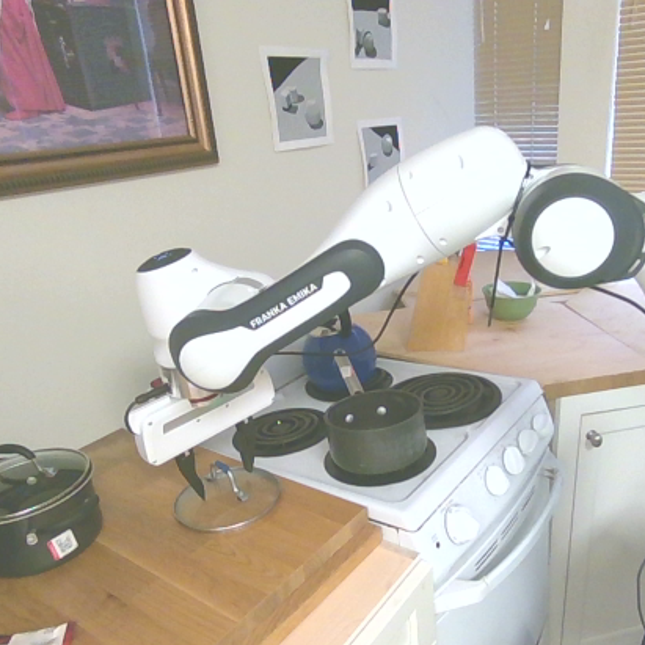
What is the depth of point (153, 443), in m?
0.796
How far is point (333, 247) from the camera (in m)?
0.623
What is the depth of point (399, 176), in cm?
62.7
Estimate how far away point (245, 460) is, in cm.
93.9
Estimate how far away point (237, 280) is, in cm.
73.7
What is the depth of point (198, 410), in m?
0.830
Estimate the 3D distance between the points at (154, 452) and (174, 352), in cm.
19.1
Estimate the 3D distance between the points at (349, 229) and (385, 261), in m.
0.048
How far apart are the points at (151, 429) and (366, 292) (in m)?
0.350
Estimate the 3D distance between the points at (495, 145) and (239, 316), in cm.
30.3
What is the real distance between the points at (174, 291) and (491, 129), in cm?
39.4
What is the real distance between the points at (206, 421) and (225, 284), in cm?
20.5
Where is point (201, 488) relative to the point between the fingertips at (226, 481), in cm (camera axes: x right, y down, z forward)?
-2.6, 0.4, -4.0
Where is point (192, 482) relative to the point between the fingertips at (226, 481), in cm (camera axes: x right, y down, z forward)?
-3.4, -0.7, -5.5
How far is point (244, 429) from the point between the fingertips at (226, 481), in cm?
8.7
